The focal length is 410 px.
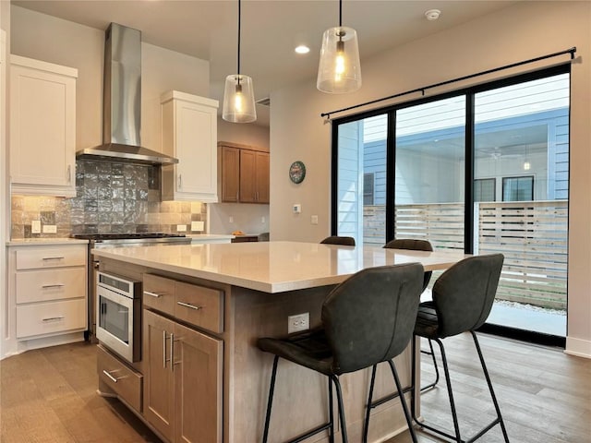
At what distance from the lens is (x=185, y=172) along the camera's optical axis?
179 inches

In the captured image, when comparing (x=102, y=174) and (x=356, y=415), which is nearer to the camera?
(x=356, y=415)

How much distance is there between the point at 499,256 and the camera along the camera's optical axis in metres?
1.79

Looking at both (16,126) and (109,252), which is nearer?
(109,252)

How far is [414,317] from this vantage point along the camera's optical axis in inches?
58.0

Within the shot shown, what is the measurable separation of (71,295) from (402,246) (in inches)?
109

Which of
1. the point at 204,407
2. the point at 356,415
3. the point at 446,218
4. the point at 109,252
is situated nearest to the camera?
the point at 204,407

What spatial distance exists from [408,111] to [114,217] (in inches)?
134

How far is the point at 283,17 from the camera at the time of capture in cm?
394

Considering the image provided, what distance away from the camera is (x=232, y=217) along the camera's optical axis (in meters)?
7.51

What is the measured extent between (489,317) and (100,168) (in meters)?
4.13

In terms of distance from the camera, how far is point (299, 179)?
575 cm

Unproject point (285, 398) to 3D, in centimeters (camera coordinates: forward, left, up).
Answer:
(161, 4, -69)

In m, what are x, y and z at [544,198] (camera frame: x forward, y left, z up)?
(3.55, -2.15, 0.20)

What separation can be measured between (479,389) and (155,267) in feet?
6.77

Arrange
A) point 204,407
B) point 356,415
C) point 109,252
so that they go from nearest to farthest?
point 204,407 < point 356,415 < point 109,252

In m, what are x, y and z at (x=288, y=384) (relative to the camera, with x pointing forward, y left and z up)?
(1.62, 0.03, -0.64)

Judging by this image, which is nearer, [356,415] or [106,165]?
[356,415]

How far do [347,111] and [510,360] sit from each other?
3297 mm

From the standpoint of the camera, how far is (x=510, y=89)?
3771 millimetres

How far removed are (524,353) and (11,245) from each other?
4103 millimetres

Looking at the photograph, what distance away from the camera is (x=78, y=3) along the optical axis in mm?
3697

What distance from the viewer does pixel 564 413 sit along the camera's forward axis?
7.28 feet
